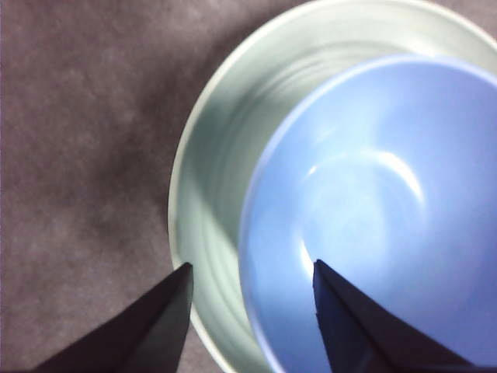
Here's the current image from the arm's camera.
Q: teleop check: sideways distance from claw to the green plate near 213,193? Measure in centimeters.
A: left: 2.0 cm
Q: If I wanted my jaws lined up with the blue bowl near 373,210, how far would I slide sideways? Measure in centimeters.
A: right: 6.0 cm
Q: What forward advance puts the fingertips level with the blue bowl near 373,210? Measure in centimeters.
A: around 6.1 cm
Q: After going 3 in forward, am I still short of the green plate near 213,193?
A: no
